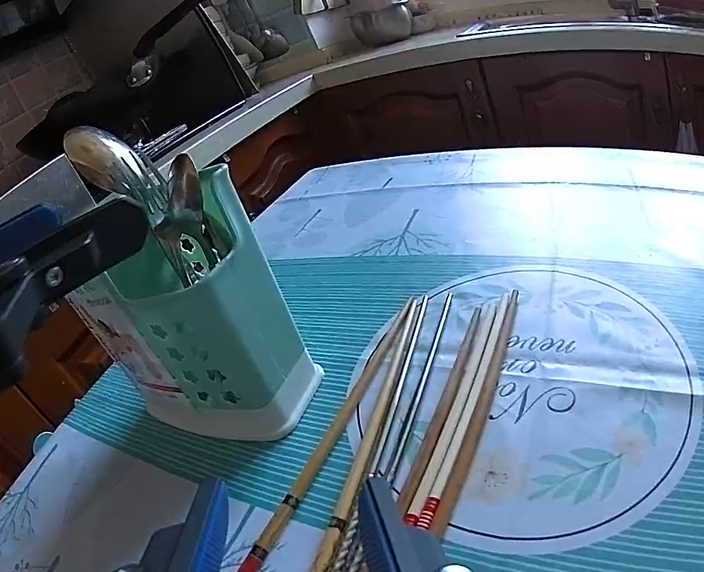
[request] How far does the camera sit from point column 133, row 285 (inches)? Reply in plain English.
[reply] I'd estimate 8.4 inches.
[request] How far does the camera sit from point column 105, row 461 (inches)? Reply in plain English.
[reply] I'd estimate 9.8 inches.
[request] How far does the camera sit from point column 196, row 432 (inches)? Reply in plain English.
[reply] I'd estimate 9.7 inches.
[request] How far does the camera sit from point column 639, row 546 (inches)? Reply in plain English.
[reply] I'd estimate 5.0 inches.
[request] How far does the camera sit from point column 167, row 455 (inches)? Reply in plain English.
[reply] I'd estimate 9.4 inches.
